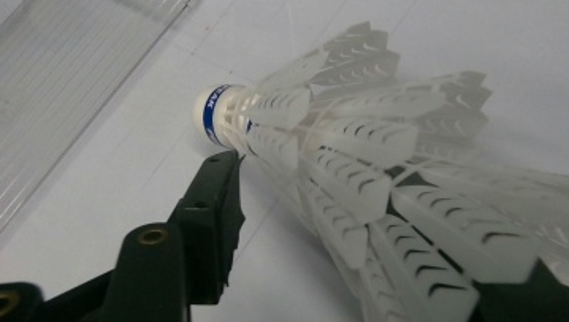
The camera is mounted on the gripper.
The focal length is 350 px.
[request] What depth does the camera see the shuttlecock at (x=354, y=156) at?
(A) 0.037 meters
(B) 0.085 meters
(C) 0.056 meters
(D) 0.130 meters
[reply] (B)
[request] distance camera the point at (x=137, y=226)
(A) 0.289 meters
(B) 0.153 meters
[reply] (B)
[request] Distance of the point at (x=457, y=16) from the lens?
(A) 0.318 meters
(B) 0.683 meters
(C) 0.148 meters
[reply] (C)
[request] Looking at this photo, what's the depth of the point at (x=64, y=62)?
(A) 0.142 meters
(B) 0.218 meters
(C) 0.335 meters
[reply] (B)
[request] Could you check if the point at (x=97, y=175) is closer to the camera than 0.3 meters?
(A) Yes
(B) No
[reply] (A)
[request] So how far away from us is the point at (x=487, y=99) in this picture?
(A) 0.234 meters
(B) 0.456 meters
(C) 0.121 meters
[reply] (C)
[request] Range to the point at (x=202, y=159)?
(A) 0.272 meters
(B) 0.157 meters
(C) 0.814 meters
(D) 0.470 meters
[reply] (B)
